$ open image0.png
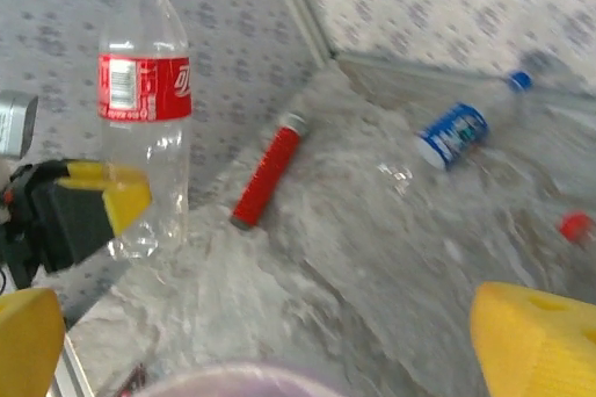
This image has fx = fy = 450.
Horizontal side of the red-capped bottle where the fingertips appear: right
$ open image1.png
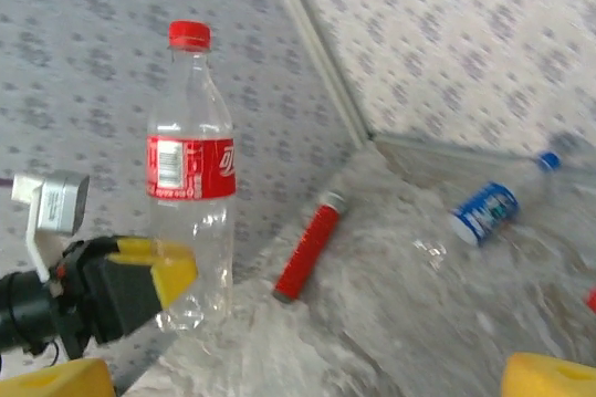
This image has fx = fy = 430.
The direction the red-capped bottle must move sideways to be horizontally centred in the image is right.
